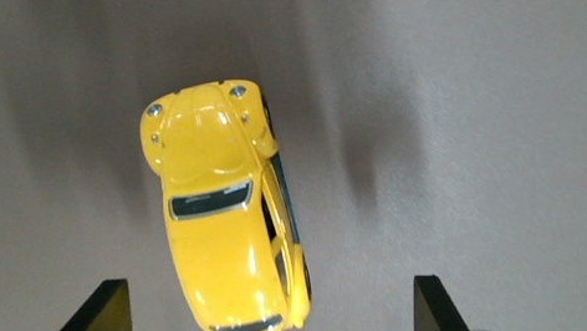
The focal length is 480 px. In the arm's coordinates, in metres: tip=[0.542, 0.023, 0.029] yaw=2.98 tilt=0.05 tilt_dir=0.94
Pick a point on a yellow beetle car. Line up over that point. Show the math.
Yellow beetle car: pixel (209, 146)
Where the gripper would land: (273, 283)
Gap right in the picture ≈ -0.020 m
Gap up in the picture ≈ 0.047 m
Picture right, in the arm's axes = (cos(yaw), sin(yaw)) = (cos(2.98), sin(2.98)) = (-0.987, 0.161)
Picture up, in the arm's axes = (-sin(yaw), cos(yaw)) = (-0.161, -0.987)
Move = gap right × picture right + gap up × picture up = -0.020 × (-0.987, 0.161) + 0.047 × (-0.161, -0.987) = (0.012, -0.050) m
New position = tip + move = (0.542, 0.023) + (0.012, -0.050) = (0.554, -0.027) m
Length of the move = √(0.012² + (-0.050)²) = 0.051 m
Lined up to begin with (within 0.02 m)? 0.051 ≥ 0.02, so no
